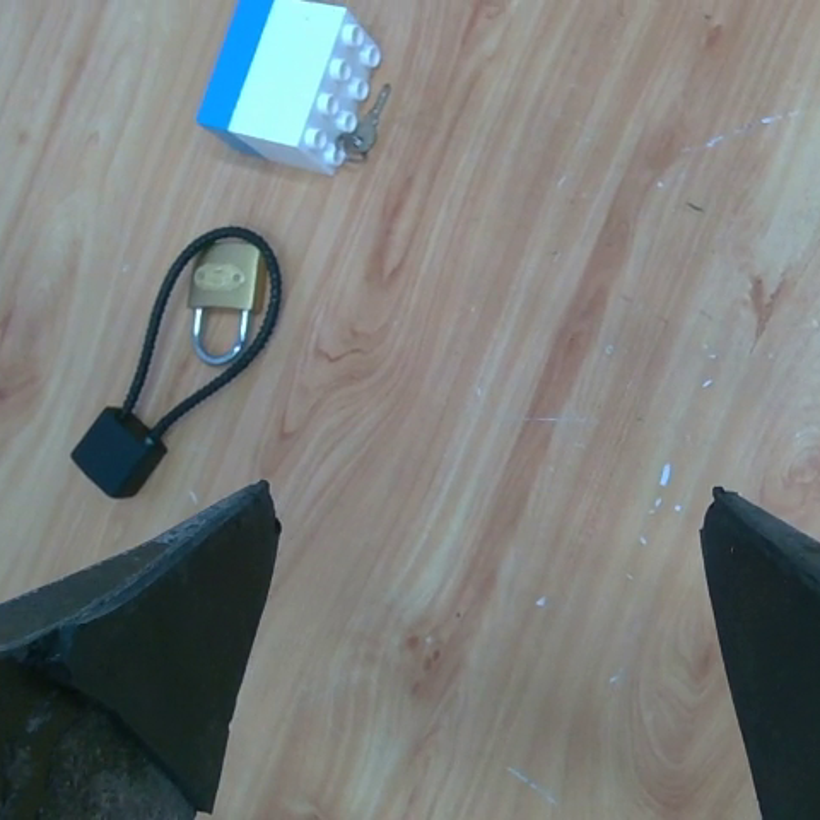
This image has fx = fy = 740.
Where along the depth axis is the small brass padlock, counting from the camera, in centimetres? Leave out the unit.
34.3
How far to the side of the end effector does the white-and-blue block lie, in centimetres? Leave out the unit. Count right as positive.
-8.5
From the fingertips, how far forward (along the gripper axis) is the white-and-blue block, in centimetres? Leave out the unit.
23.9
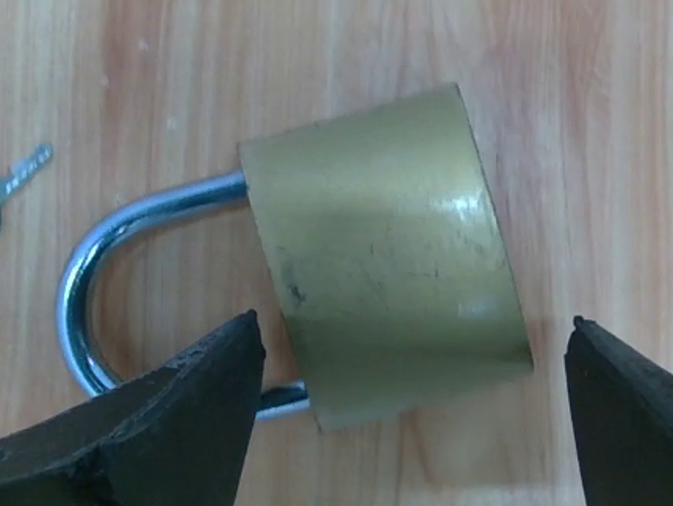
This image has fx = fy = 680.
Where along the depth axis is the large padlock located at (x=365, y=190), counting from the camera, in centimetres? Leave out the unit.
14.5
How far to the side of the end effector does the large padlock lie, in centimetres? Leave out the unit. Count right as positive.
-1.0
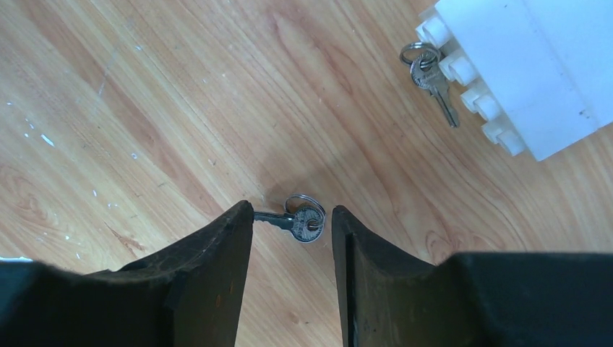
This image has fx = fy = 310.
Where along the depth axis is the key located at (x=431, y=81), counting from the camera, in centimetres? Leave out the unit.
12.9
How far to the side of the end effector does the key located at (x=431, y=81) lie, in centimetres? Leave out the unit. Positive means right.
5.9
